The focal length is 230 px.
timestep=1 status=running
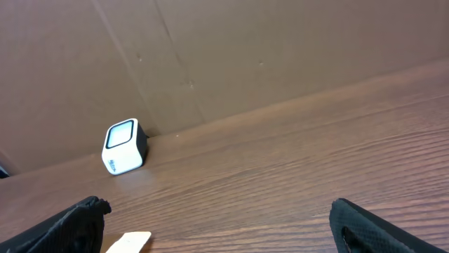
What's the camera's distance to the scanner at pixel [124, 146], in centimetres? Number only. 54.0
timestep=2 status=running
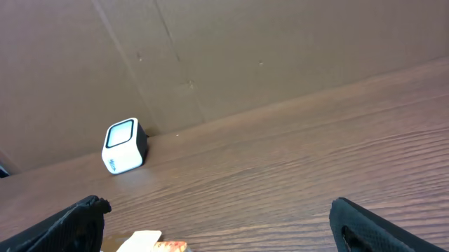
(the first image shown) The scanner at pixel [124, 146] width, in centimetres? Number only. 11.6
